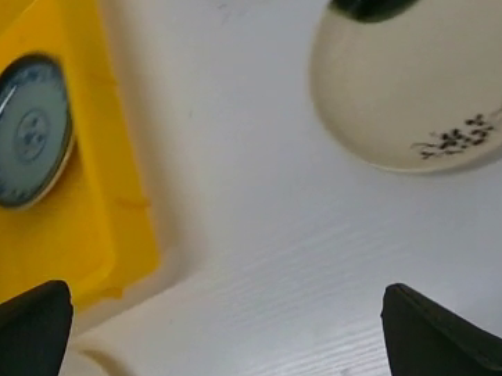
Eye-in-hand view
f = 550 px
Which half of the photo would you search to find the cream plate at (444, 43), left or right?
right
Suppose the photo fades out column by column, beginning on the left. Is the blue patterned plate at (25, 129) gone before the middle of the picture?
yes
